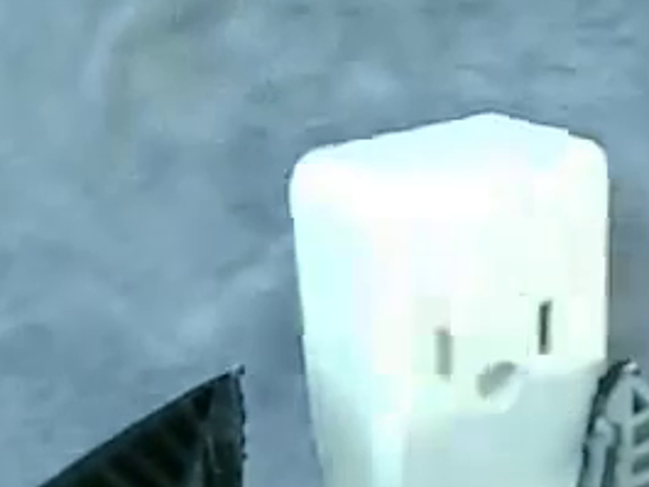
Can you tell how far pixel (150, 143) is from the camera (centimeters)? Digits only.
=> 13.6
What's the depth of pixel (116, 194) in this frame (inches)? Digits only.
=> 5.5
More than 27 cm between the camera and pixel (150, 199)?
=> no
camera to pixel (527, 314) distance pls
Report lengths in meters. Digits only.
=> 0.117
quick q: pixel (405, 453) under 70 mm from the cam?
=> no
